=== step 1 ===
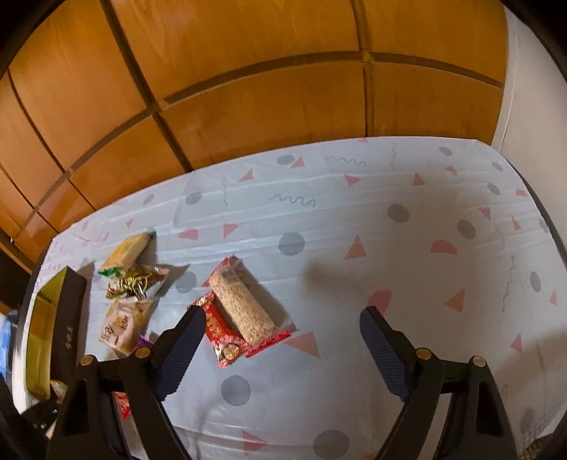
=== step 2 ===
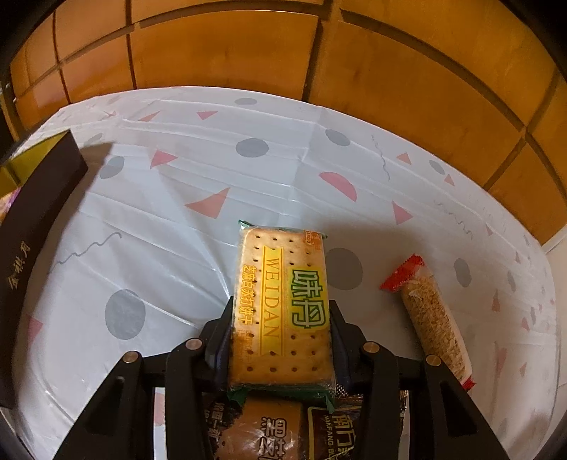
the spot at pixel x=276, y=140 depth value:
20 centimetres
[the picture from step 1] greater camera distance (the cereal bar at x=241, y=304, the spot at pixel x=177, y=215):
The spot at pixel x=177, y=215
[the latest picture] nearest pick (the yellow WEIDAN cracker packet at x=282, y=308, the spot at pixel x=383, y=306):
The yellow WEIDAN cracker packet at x=282, y=308
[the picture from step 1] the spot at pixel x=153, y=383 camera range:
6 centimetres
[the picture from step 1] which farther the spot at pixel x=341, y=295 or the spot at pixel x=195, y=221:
The spot at pixel x=195, y=221
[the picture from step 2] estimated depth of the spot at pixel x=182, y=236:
13 centimetres
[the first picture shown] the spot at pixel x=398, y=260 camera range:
21 centimetres
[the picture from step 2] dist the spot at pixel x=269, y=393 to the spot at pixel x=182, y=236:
11 centimetres
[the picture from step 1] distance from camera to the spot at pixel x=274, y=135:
37 centimetres
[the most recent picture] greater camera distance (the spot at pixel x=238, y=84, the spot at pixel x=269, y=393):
The spot at pixel x=238, y=84
